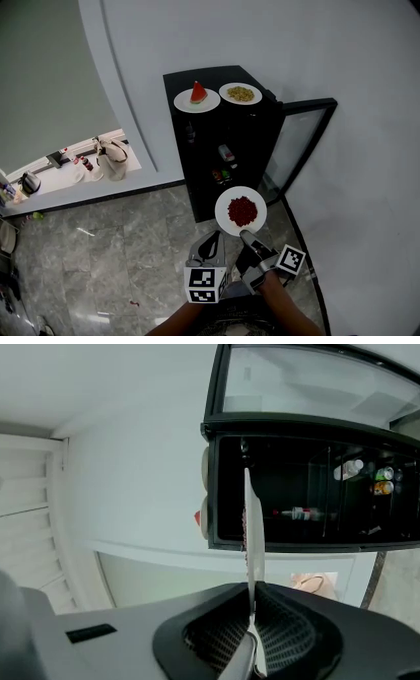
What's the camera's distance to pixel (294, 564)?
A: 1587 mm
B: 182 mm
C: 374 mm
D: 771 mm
D
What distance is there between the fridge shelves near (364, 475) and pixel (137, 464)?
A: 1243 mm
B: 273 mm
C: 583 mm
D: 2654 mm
A
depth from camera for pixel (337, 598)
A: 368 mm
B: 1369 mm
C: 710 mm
C
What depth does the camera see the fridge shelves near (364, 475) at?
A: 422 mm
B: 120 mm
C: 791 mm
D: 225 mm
A
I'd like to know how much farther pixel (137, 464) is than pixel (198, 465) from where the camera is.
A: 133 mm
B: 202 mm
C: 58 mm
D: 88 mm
A
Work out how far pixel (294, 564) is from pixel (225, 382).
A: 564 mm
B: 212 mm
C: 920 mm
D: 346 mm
C
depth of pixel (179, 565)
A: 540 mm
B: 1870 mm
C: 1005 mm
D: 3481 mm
C
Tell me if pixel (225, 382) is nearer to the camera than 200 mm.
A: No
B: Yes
A
